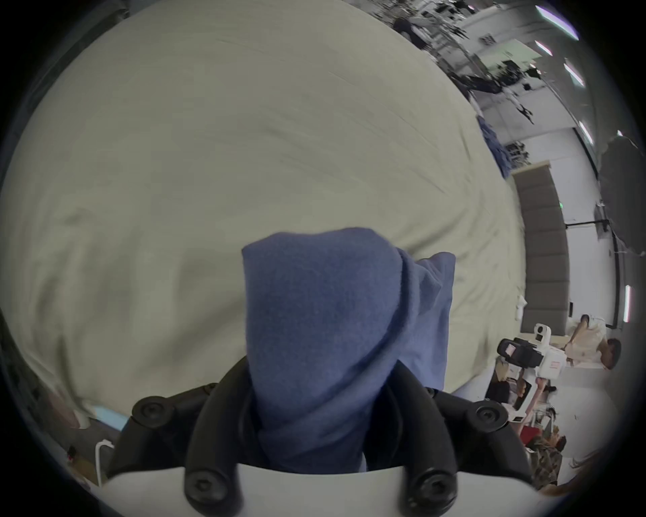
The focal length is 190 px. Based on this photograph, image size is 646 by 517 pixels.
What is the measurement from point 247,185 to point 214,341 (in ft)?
0.400

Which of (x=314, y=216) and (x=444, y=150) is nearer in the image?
(x=314, y=216)

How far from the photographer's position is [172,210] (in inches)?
4.09

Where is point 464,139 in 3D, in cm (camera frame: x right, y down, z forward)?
(35.0, -29.7, 32.4)

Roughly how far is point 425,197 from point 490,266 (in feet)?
0.921

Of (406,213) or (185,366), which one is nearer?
(185,366)

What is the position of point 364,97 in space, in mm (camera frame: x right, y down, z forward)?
(48, -187, 166)

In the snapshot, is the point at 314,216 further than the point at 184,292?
Yes

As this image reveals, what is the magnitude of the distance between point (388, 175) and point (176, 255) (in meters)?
0.189

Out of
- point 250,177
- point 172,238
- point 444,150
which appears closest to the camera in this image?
point 172,238

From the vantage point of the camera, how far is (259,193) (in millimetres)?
135

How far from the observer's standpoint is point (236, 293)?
5.08 inches

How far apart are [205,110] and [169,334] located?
18.7 cm

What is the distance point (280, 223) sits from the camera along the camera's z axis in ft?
0.459

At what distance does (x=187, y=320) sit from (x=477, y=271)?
396 mm

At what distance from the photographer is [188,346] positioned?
11.4cm

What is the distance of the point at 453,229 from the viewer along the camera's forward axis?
215mm

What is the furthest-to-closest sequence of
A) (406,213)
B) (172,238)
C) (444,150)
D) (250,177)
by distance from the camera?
(444,150)
(406,213)
(250,177)
(172,238)

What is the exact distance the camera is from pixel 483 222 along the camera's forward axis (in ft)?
0.975

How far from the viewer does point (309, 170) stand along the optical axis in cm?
14.7

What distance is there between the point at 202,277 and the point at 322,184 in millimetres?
118

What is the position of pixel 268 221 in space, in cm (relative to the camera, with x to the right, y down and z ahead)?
(-4.1, -2.8, 13.8)

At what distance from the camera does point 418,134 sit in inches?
8.10
